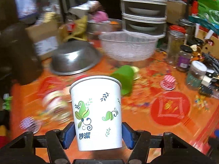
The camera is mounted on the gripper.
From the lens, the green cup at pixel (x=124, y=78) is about thirty-three centimetres away.
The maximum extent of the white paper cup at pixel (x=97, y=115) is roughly eight centimetres.
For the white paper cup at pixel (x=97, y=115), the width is five centimetres.
